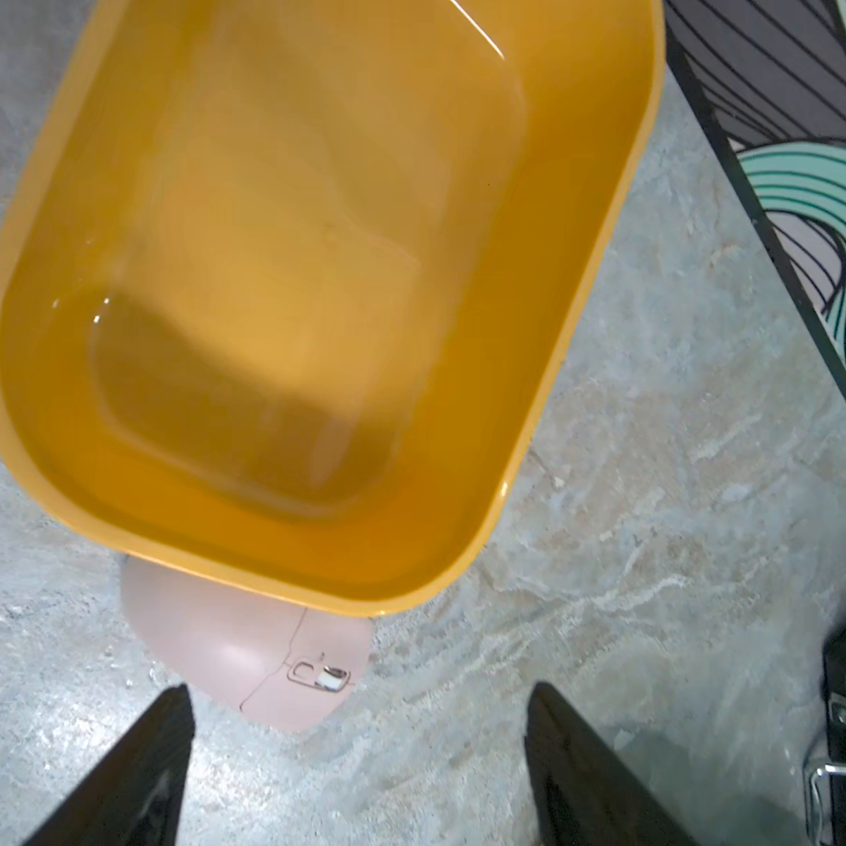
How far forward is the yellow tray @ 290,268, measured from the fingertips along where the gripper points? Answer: It's 0.139m.
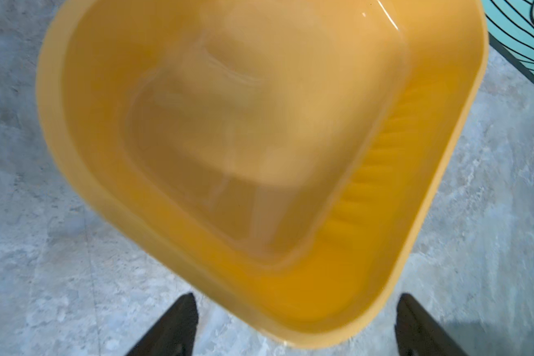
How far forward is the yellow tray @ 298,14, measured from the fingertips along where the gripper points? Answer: It's 0.160m.
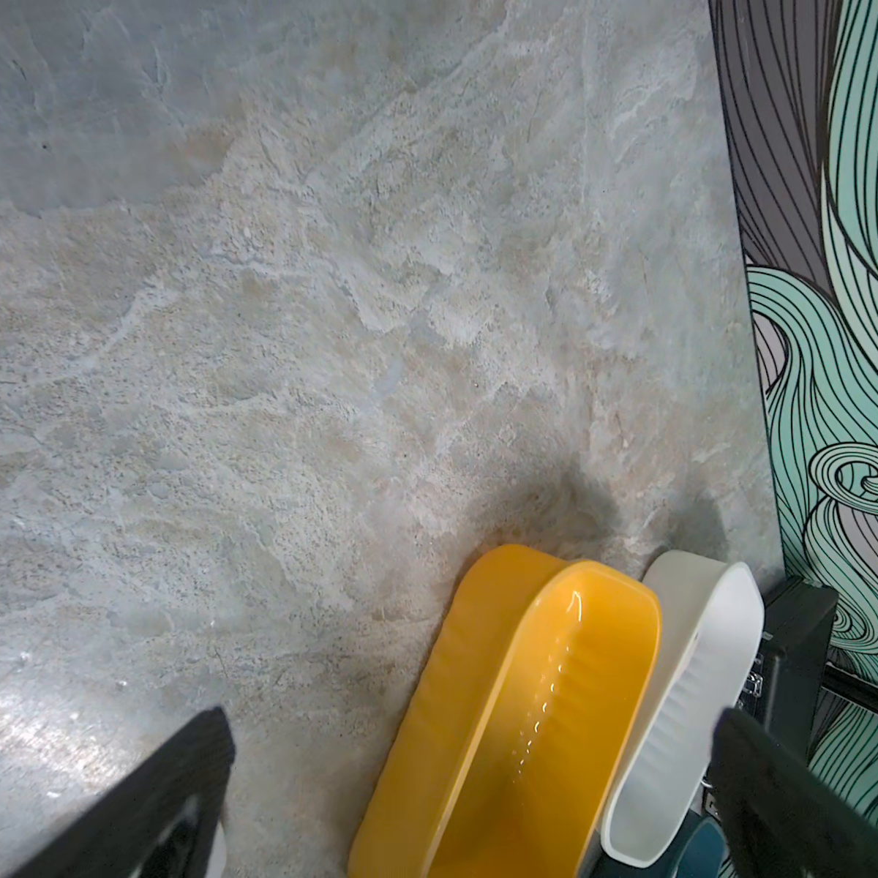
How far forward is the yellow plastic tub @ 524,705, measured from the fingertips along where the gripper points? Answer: It's 0.188m.
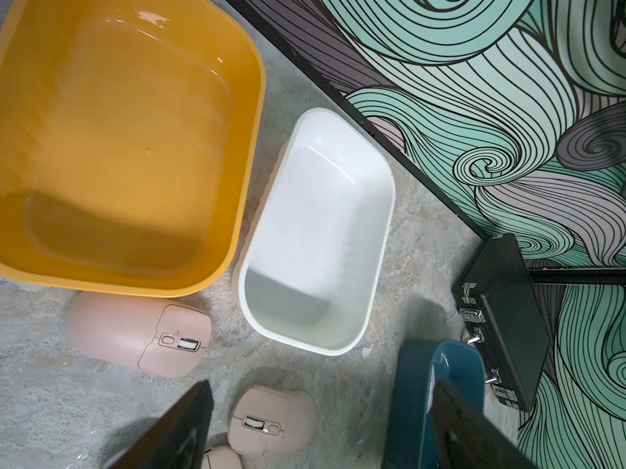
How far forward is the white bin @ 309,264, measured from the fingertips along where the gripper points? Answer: It's 0.232m.
